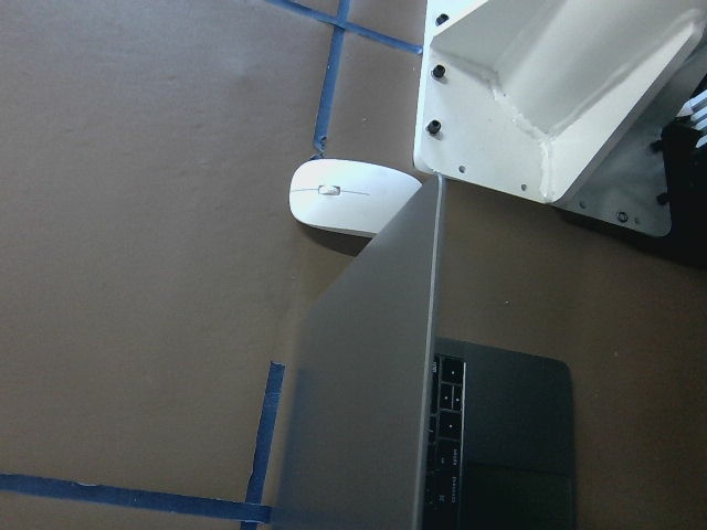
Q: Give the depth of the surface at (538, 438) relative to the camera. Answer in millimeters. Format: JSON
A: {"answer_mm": 371}
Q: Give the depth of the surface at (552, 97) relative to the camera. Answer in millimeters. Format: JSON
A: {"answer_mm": 429}
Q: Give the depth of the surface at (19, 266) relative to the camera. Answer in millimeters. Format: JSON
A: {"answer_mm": 314}
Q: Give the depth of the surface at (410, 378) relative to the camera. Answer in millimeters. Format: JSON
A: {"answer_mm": 158}
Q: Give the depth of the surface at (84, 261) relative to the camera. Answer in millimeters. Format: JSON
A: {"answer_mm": 326}
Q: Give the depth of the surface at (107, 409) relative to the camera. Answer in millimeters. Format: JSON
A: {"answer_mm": 305}
